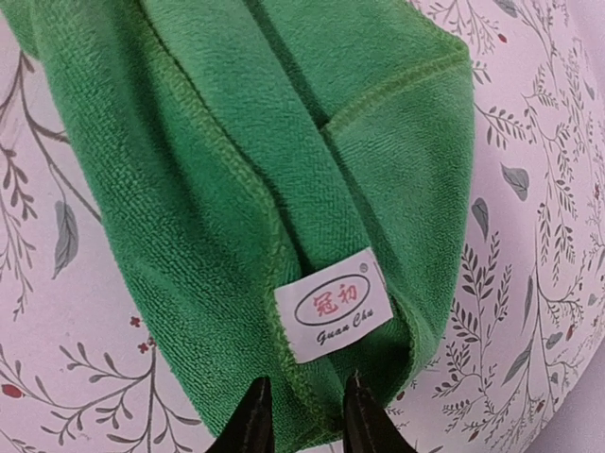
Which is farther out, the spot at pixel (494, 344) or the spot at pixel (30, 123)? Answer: spot at pixel (494, 344)
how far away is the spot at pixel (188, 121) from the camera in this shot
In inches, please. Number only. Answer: 3.3
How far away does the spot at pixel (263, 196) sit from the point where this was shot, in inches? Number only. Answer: 3.5
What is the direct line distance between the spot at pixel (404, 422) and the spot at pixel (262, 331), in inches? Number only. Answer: 4.2
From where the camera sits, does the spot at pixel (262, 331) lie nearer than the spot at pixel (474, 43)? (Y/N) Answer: Y
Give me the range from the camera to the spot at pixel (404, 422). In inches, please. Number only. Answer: 5.8
